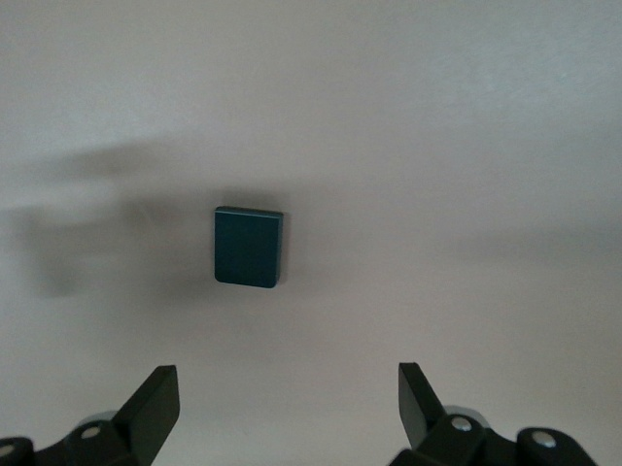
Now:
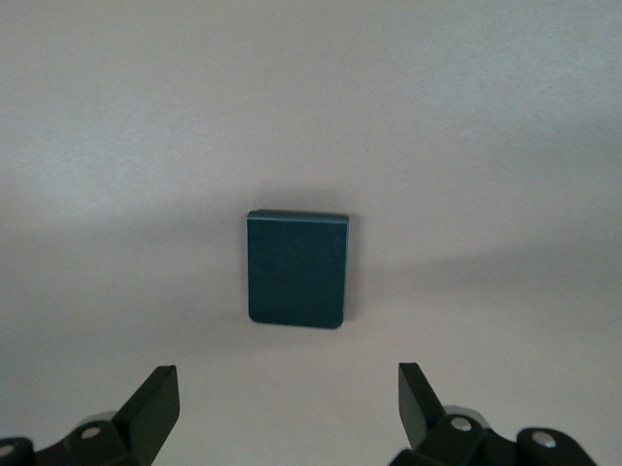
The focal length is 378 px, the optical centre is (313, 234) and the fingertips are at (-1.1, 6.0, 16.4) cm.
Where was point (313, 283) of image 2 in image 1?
[257, 257]
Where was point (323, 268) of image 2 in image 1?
[264, 247]
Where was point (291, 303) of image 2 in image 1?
[242, 270]
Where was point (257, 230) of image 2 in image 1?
[221, 220]
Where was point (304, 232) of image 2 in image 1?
[253, 223]
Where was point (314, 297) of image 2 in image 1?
[258, 266]
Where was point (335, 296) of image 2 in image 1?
[271, 266]
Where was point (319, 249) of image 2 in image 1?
[262, 234]
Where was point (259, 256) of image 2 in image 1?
[223, 238]
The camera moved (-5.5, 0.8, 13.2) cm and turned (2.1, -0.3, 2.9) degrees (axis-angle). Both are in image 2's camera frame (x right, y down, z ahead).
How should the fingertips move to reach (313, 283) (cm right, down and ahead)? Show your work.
In image 1: (257, 257)
Lens distortion: small
Corrected for the turn = (257, 257) rotated by (-2.1, 0.3, -2.9) degrees = (260, 274)
Shift in x = 260 − 313 = -53 px
Pixels from centre = 260 − 313 = -53 px
Depth = (focal length × move right − pixels from centre × move ahead) / shift = (378 × (-5.5) − (-53) × 13.2) / (-53) = (-2079 − (-699.6)) / (-53) = -1379.4 / (-53) = 26.0 cm
Right of the camera = (x − centre x) × depth / focal length = (313 − 313) × 26.0 / 378 = 0.0 cm
Down from the camera = (y − centre y) × depth / focal length = (283 − 234) × 26.0 / 378 = 3.4 cm
Offset = (right, down, depth) − fingertips = (0.0, 3.4, 26.0) − (-1.1, 6.0, 16.4) = (1.1, -2.6, 9.6) cm
Would the fingertips close on that exact spot? no
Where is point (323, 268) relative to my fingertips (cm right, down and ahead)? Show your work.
In image 1: (264, 247)
Lens distortion: small
Corrected for the turn = (264, 247) rotated by (-2.1, 0.3, -2.9) degrees = (267, 263)
Shift in x = 267 − 323 = -56 px
Pixels from centre = 267 − 313 = -46 px
Depth = (focal length × move right − pixels from centre × move ahead) / shift = (378 × (-5.5) − (-46) × 13.2) / (-56) = (-2079 − (-607.2)) / (-56) = -1471.8 / (-56) = 26.3 cm
Right of the camera = (x − centre x) × depth / focal length = (323 − 313) × 26.3 / 378 = 0.7 cm
Down from the camera = (y − centre y) × depth / focal length = (268 − 234) × 26.3 / 378 = 2.4 cm
Offset = (right, down, depth) − fingertips = (0.7, 2.4, 26.3) − (-1.1, 6.0, 16.4) = (1.8, -3.6, 9.9) cm
Would the fingertips close on that exact spot? no
